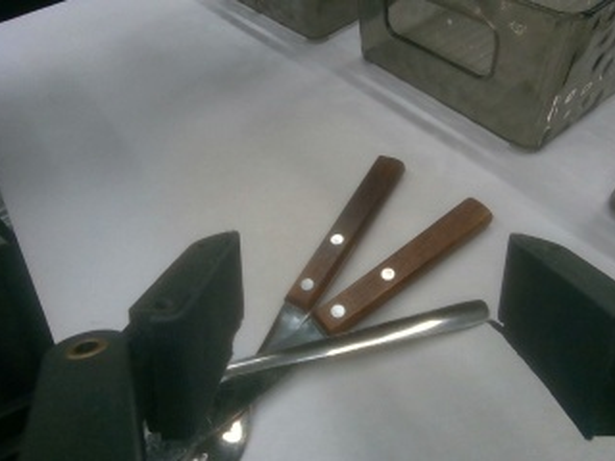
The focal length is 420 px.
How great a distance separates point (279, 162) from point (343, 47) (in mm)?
130

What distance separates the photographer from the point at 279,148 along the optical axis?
10.17 inches

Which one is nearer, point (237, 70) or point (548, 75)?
point (548, 75)

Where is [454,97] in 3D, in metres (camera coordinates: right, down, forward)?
(0.088, -0.080, 0.245)

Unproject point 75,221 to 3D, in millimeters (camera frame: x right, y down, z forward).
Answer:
(-132, -5, 248)

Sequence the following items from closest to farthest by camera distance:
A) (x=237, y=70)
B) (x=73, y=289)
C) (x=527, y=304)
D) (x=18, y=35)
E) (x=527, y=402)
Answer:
1. (x=527, y=304)
2. (x=527, y=402)
3. (x=73, y=289)
4. (x=237, y=70)
5. (x=18, y=35)

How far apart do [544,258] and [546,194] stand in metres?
0.145

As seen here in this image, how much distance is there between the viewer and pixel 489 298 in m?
0.177

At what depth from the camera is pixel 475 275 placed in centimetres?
18.5

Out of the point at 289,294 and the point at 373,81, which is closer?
the point at 289,294

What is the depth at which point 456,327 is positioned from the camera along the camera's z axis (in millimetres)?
169

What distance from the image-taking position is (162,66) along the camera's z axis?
34.2 centimetres

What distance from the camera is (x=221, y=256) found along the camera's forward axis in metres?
0.089

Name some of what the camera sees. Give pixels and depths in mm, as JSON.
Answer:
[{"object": "spoon handle", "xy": [360, 340], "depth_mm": 166}]

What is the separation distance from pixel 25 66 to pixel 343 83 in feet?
0.925

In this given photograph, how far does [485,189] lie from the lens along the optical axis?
0.214m

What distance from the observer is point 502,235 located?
0.195m

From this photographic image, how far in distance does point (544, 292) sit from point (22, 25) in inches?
20.41
